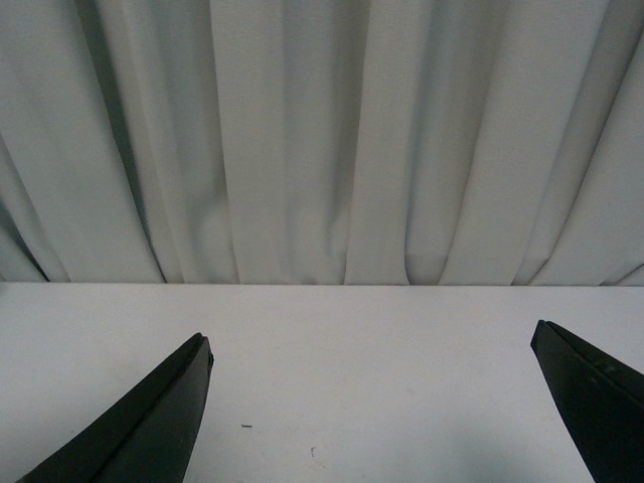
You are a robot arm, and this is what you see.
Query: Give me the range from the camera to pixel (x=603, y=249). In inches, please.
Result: about 19.5 in
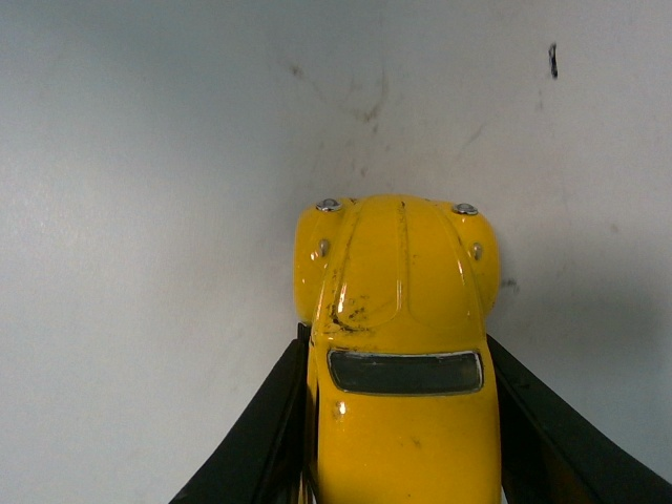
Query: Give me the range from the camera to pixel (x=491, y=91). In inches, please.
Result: about 4.6 in
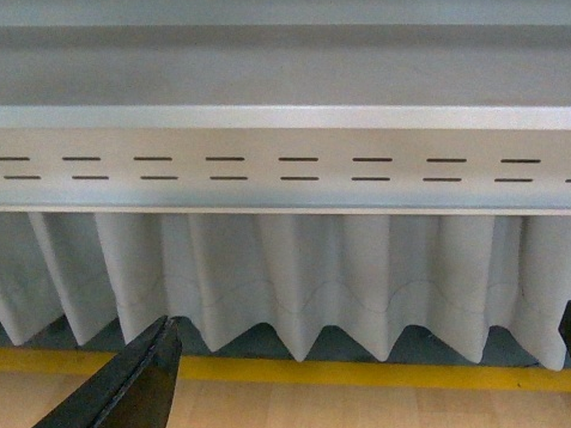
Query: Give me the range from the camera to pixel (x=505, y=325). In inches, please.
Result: about 29.4 in
